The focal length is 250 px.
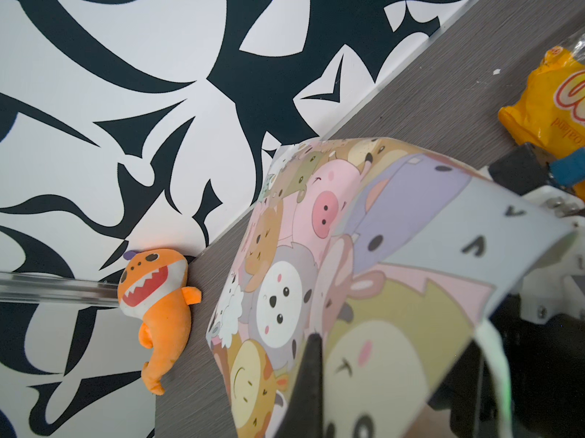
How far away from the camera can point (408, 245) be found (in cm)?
6.6

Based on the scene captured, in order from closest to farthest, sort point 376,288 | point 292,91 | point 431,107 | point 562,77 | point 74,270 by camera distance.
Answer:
point 376,288 < point 562,77 < point 431,107 < point 292,91 < point 74,270

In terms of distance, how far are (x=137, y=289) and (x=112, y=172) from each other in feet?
0.634

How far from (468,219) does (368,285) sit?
31mm

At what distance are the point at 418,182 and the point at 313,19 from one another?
0.331 meters

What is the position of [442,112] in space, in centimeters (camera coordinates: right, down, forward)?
(18.9, -12.5, 28.4)

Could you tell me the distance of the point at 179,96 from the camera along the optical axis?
1.131 ft

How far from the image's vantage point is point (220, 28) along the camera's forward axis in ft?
0.981

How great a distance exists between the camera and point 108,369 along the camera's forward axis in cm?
53.4

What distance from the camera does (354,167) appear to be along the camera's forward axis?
138mm

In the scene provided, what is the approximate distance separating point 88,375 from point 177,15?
58.3 centimetres

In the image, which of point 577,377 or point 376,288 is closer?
point 376,288

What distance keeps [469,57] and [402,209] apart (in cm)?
33.9

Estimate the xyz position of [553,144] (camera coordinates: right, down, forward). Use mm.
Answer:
(221, -59, 179)

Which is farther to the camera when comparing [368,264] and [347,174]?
[347,174]

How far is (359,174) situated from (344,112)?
1.078ft

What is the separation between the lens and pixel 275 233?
0.644 ft

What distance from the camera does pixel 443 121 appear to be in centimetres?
28.0

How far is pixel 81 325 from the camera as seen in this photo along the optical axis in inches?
21.48

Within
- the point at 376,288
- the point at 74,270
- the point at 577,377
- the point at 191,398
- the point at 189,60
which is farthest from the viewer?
the point at 74,270

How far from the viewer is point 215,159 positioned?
16.81 inches

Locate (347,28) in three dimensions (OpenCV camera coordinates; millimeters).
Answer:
(76, -247, 324)
